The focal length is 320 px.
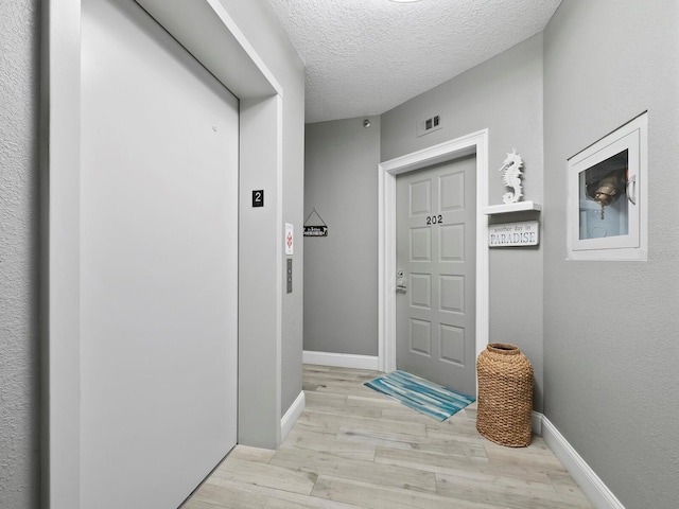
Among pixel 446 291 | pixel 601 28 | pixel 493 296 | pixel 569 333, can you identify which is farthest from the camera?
pixel 446 291

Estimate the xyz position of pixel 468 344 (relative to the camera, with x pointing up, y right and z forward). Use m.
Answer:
(-0.71, 1.02, 2.55)

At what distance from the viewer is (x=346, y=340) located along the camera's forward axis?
10.7 ft

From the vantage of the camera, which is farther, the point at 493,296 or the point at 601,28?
the point at 493,296

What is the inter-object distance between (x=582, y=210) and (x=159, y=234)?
1968 mm

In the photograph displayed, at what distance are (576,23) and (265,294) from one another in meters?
2.15

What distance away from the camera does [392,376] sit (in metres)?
2.96

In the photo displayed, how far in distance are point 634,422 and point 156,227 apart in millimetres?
1977

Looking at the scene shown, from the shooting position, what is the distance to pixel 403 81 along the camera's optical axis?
2574 mm

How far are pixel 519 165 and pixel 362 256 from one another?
1.58 m

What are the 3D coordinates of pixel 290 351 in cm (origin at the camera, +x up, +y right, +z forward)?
(-62, -32, 207)

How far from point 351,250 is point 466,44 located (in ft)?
6.23

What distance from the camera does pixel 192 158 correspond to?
57.8 inches

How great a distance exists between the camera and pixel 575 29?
165 centimetres

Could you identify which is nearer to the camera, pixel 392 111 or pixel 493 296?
pixel 493 296

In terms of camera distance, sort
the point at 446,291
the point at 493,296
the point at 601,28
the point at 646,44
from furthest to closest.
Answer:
the point at 446,291 → the point at 493,296 → the point at 601,28 → the point at 646,44

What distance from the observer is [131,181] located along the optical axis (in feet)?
3.74

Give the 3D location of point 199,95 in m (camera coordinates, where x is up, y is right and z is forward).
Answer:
(0.75, -0.66, 1.53)

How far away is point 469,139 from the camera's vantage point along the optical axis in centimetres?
241

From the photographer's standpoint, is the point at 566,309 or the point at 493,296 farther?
the point at 493,296

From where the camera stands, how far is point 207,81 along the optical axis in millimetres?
1582

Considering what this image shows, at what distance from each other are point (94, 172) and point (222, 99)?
91 cm

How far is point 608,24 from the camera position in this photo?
4.55 ft
